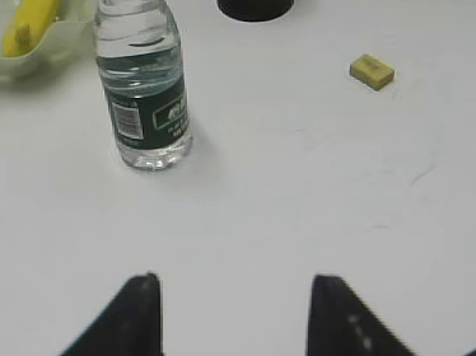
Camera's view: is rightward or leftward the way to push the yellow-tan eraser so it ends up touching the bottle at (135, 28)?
leftward
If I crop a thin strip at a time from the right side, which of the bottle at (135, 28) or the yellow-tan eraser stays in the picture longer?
the bottle
